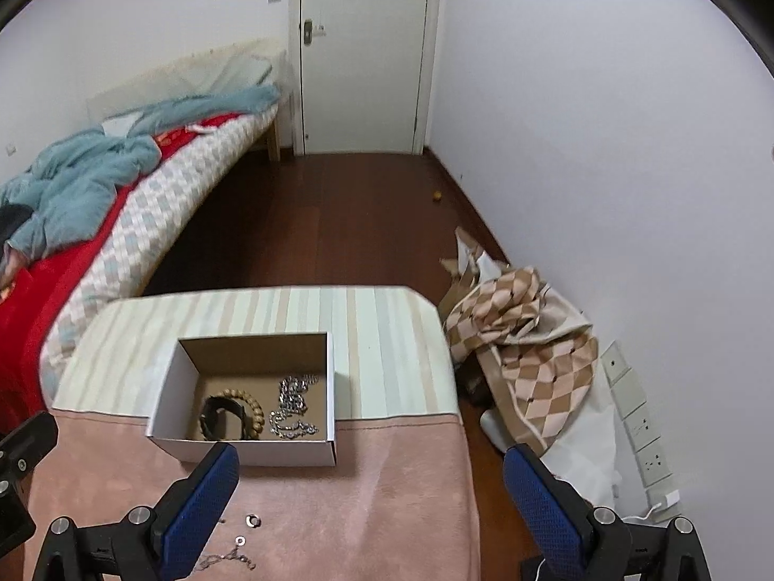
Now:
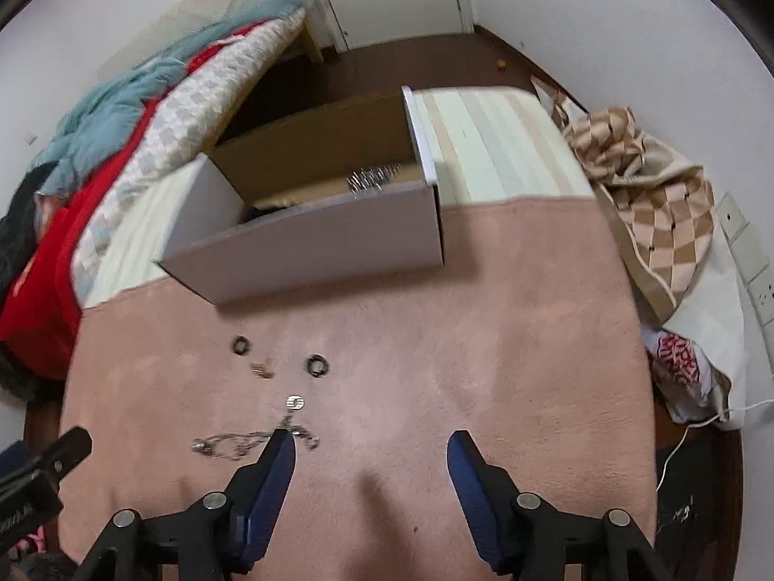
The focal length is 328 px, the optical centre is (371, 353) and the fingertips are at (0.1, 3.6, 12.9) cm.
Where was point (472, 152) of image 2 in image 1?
[371, 367]
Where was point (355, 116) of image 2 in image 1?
[292, 343]
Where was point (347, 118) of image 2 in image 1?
[286, 344]
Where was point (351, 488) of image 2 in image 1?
out of view
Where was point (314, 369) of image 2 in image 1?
[251, 523]
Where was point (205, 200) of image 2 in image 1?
[175, 384]
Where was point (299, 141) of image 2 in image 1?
[249, 351]
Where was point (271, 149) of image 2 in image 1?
[228, 351]
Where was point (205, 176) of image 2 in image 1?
[176, 361]
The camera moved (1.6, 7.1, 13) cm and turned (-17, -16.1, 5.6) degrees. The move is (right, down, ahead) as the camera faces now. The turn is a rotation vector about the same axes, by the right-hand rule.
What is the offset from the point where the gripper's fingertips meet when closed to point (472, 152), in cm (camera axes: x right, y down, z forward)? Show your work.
In image 1: (371, 367)
Lens distortion: too large to triangulate
Estimated depth: about 23.0 cm
Right of the camera: about 8.5 cm
Down from the camera: about -17.0 cm
Offset = (right, down, depth) - fingertips = (8.5, -17.0, 23.0) - (0.1, 3.6, 12.9) = (8.4, -20.6, 10.1) cm
Between the fingers? no
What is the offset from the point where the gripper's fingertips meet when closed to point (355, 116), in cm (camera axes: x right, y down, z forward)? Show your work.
In image 1: (292, 343)
Lens distortion: too large to triangulate
Estimated depth: about 20.0 cm
Right of the camera: about -1.2 cm
Down from the camera: about -17.9 cm
Offset = (right, down, depth) - fingertips = (-1.2, -17.9, 20.0) - (0.1, 3.6, 12.9) = (-1.3, -21.5, 7.1) cm
Between the fingers? no
